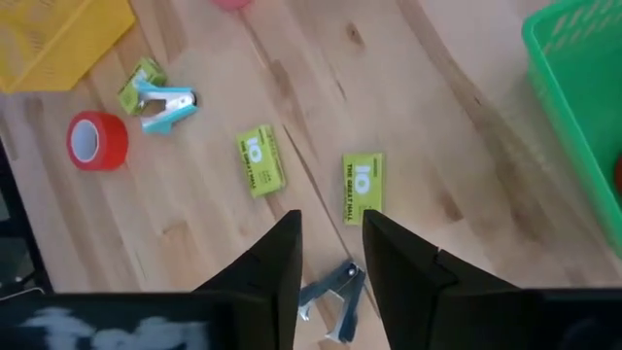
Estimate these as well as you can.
Quick check: is the small green box at [256, 141] more than 0.01 metres wide?
yes

in the image, relative to the green bin at [573, 30], is the small green box at [256, 141] left or right?
left

versus the green bin at [573, 30], is the small green box at [256, 141] farther or closer in camera depth?
farther

Toward the green bin at [573, 30], does the small green box at [256, 141] need to move up or down in the image?
up

